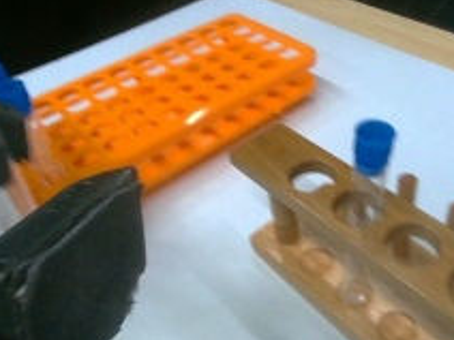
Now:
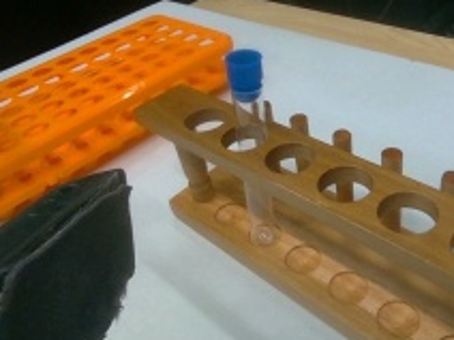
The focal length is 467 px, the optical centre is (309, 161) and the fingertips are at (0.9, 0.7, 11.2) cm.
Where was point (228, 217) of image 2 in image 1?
[313, 264]
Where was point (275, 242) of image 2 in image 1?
[365, 303]
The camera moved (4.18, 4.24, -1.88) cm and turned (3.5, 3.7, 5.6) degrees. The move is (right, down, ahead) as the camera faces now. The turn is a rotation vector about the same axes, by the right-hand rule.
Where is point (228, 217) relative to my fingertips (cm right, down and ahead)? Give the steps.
In image 1: (313, 264)
Lens distortion: small
With the camera's turn undone = (313, 264) rotated by (-3.5, -3.7, -5.6) degrees = (294, 295)
Shift in y = 295 − 217 = 78 px
Pixels from centre = 295 − 161 = 134 px
Depth = (focal length × move down − pixels from centre × move ahead) ÷ shift = (467 × 4.24 − 134 × (-1.88)) ÷ 78 = (1980.08 − (-251.92)) ÷ 78 = 2232 ÷ 78 = 28.6 cm
Right of the camera = (x − centre x) × depth ÷ focal length = (228 − 309) × 28.6 ÷ 467 = -5.0 cm
Down from the camera = (y − centre y) × depth ÷ focal length = (217 − 161) × 28.6 ÷ 467 = 3.4 cm
From the fingertips = (right, down, depth) − fingertips = (-5.0, 3.4, 28.6) − (0.9, 0.7, 11.2) = (-5.9, 2.7, 17.4) cm
Between the fingers? no
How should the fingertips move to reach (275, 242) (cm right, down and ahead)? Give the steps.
In image 1: (365, 303)
Lens distortion: small
With the camera's turn undone = (365, 303) rotated by (-3.5, -3.7, -5.6) degrees = (351, 329)
Shift in y = 329 − 242 = 87 px
Pixels from centre = 329 − 161 = 168 px
Depth = (focal length × move down − pixels from centre × move ahead) ÷ shift = (467 × 4.24 − 168 × (-1.88)) ÷ 87 = (1980.08 − (-315.84)) ÷ 87 = 2295.92 ÷ 87 = 26.4 cm
Right of the camera = (x − centre x) × depth ÷ focal length = (275 − 309) × 26.4 ÷ 467 = -1.9 cm
Down from the camera = (y − centre y) × depth ÷ focal length = (242 − 161) × 26.4 ÷ 467 = 4.6 cm
From the fingertips = (right, down, depth) − fingertips = (-1.9, 4.6, 26.4) − (0.9, 0.7, 11.2) = (-2.8, 3.9, 15.2) cm
Between the fingers? no
